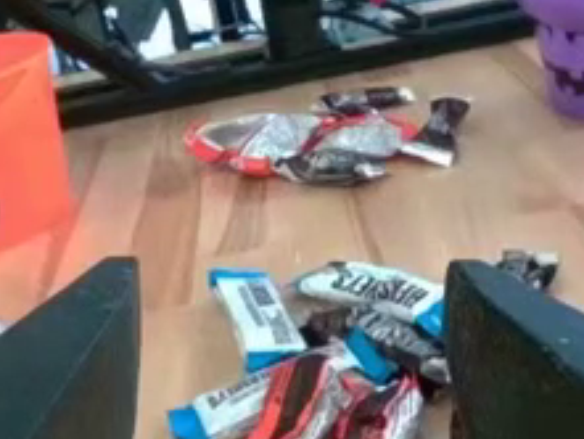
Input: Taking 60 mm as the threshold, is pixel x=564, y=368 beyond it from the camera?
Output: Yes.
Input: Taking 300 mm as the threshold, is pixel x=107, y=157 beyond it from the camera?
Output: Yes.
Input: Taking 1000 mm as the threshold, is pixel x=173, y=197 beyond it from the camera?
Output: No.
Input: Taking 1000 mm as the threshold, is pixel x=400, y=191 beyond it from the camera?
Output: No.
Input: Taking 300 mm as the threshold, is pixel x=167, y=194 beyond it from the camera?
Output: Yes.
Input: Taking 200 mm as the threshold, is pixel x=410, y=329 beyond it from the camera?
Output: Yes.
